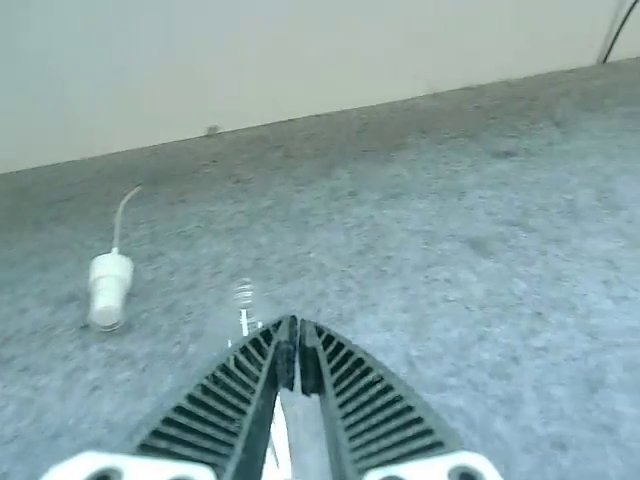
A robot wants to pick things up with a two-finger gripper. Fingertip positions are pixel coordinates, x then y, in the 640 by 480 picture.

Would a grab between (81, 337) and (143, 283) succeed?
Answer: No

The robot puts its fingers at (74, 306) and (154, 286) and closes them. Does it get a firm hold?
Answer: Yes

